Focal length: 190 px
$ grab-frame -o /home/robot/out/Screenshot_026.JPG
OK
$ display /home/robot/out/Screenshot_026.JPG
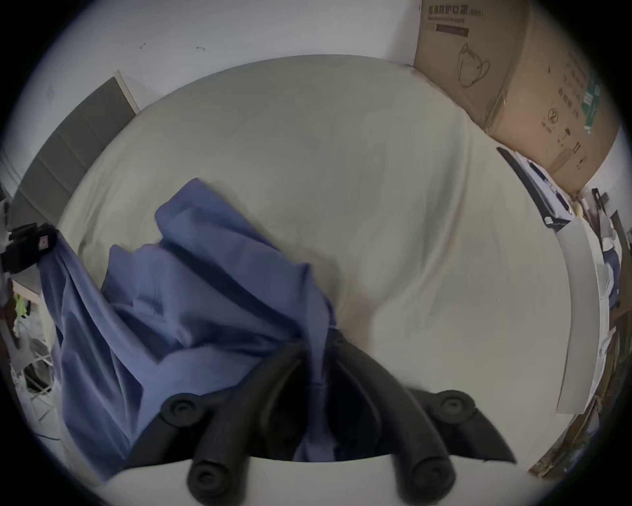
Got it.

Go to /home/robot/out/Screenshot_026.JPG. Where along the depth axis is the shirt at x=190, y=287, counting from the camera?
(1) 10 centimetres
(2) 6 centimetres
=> 1
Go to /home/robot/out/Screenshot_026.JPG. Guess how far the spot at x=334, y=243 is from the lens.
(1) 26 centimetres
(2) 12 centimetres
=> 2
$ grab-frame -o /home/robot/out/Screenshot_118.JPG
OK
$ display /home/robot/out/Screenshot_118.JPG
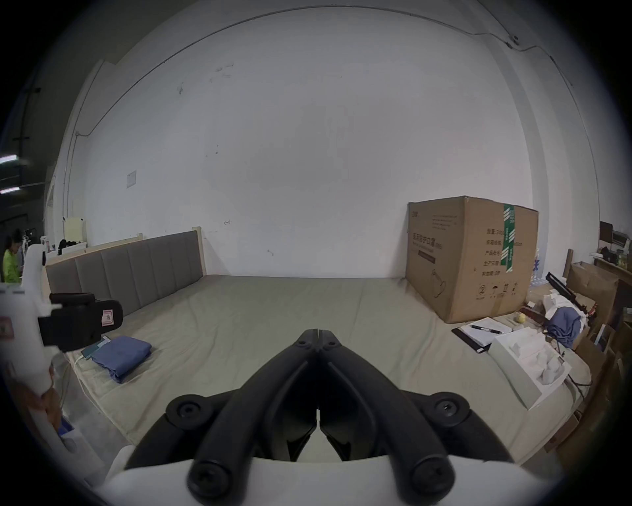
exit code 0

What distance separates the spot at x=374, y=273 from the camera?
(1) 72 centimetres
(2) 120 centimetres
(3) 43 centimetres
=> 2
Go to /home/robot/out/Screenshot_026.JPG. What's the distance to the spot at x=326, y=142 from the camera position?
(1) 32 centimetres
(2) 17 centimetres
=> 2
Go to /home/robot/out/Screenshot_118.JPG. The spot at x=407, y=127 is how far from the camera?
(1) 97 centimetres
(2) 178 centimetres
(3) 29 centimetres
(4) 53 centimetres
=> 1
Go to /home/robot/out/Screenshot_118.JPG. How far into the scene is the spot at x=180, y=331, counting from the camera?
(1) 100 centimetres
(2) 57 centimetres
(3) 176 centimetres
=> 2
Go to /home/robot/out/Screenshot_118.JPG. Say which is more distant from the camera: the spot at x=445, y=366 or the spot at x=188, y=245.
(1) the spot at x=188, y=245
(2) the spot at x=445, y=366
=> 1
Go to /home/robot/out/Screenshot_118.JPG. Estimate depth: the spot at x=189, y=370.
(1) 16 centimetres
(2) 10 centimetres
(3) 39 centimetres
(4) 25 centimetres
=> 3
